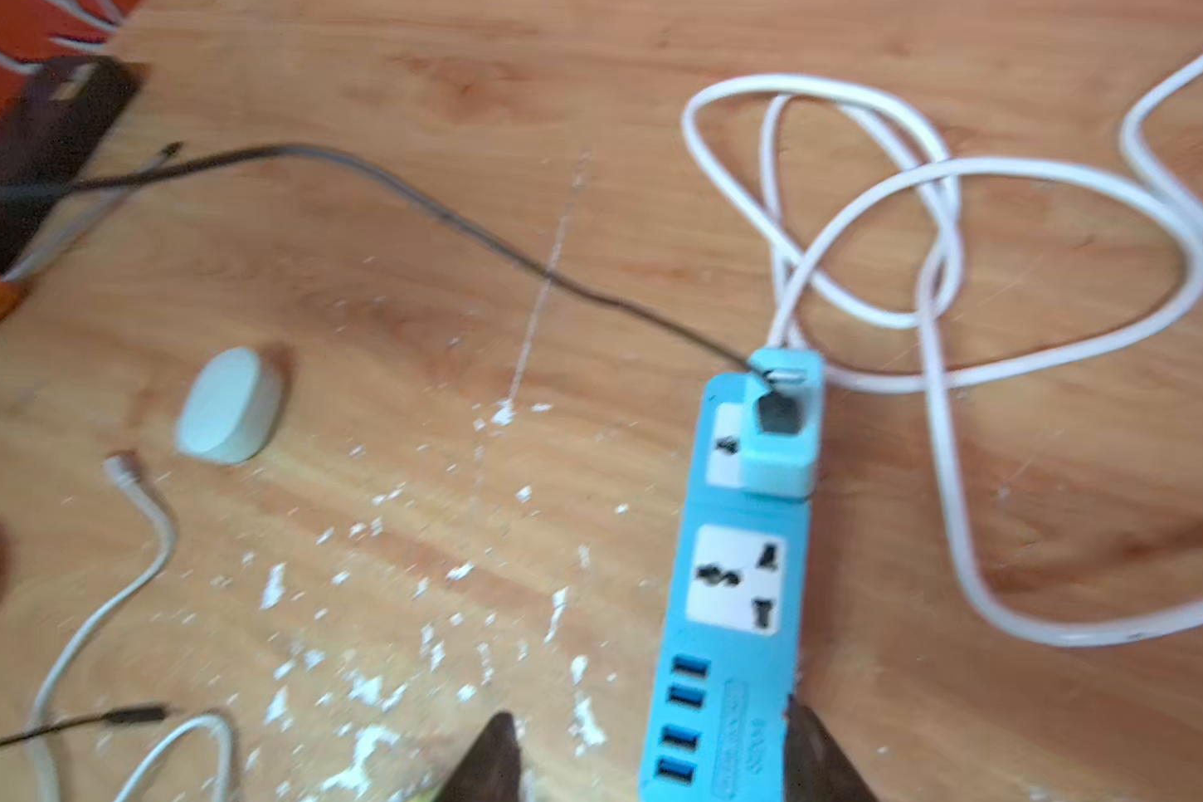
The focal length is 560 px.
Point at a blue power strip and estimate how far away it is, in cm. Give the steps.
Location: (729, 647)
Opposite edges: (669, 598), (801, 620)
Size in the image = √((801 − 669)² + (620 − 598)²) = 134 px
Real size ≈ 4.9 cm
Depth = focal length × real size / size in the image = 560 × 4.9 / 134 = 20.5 cm
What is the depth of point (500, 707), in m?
0.239
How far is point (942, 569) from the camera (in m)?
0.226
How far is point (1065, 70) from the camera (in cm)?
30.4
